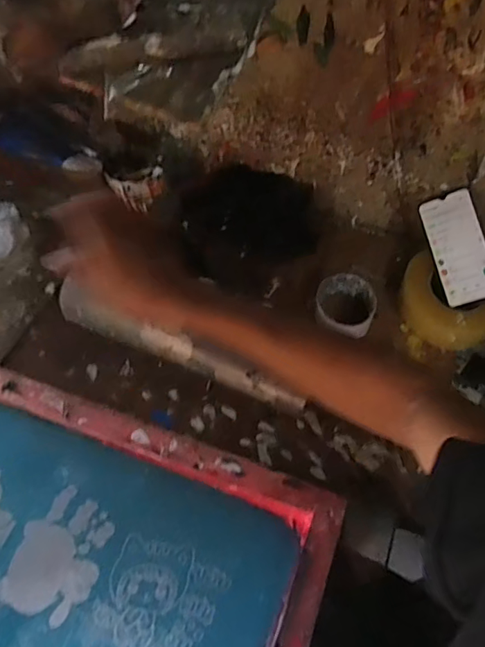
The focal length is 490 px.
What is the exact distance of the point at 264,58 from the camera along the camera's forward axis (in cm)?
59.5

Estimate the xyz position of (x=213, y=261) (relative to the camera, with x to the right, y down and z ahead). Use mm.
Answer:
(-37, -89, 696)

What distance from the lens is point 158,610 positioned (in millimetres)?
498

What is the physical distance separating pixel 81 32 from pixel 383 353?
505 mm

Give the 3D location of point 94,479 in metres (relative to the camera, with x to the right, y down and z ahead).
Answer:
(-0.158, 0.170, 0.566)

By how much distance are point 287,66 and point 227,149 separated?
18.0 centimetres

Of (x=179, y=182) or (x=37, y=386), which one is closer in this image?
(x=37, y=386)

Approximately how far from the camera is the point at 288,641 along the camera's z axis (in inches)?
17.65

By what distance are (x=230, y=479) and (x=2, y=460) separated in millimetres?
264

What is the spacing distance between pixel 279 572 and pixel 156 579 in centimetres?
12.3

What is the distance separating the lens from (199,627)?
1.593 ft

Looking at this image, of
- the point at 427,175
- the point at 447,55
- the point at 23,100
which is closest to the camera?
the point at 447,55

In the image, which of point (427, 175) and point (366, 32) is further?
point (427, 175)

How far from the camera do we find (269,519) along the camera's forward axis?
52.4 centimetres

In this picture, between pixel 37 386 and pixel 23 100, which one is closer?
pixel 37 386

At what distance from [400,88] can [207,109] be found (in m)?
0.321

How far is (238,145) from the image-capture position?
0.719m

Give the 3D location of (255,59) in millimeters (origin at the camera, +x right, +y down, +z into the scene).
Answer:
(19, -331, 605)

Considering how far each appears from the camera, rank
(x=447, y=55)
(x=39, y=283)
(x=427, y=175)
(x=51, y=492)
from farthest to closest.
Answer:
(x=39, y=283) → (x=427, y=175) → (x=51, y=492) → (x=447, y=55)

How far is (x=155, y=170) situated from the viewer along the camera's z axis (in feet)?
2.318

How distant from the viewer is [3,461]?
58.9cm

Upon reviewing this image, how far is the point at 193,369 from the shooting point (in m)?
0.606

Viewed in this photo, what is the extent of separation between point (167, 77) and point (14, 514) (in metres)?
0.472
